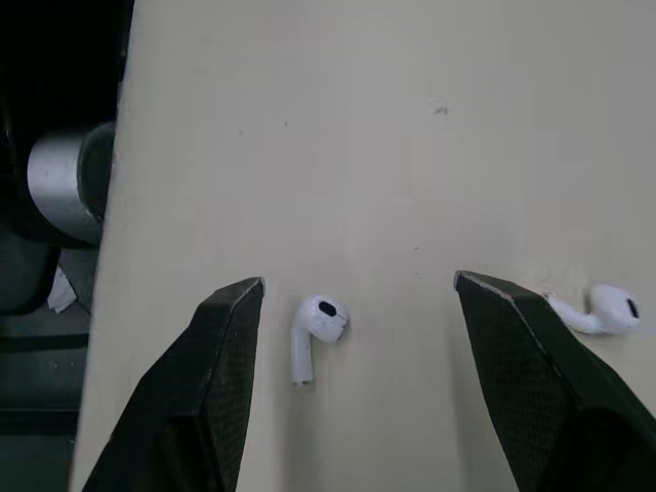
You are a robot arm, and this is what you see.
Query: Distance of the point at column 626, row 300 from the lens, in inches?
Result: About 5.1 in from the camera.
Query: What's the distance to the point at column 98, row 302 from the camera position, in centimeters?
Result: Approximately 14.8 cm.
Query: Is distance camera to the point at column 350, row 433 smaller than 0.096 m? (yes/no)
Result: no
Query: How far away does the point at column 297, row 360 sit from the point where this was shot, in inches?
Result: 5.2 in from the camera.
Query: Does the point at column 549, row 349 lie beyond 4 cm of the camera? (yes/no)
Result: yes
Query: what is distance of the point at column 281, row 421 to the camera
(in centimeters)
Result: The point at column 281, row 421 sits about 13.3 cm away.
